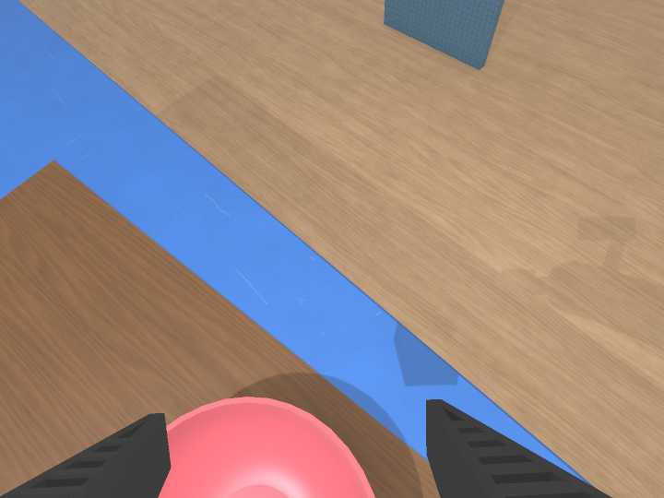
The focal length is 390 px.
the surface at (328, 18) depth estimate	154.4 centimeters
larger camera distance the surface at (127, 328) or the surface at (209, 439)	the surface at (127, 328)
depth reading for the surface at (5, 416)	26.9 centimeters
